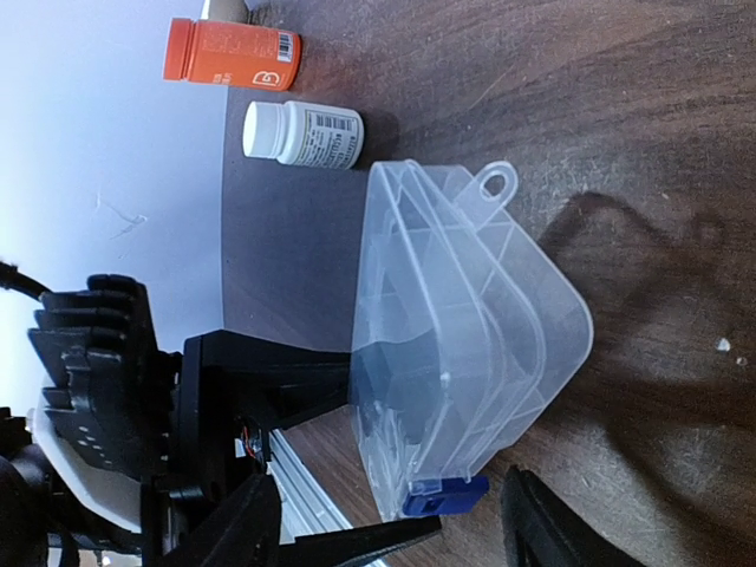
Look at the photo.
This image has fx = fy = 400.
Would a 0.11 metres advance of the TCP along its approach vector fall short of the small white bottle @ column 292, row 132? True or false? True.
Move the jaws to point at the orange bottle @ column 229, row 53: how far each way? Left: 0.118 metres, up: 0.142 metres.
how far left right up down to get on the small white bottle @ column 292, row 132 Left: 0.047 metres, up: 0.079 metres.
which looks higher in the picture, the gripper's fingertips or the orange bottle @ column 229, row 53 The orange bottle @ column 229, row 53.
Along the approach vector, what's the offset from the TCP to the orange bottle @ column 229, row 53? 0.236 metres.
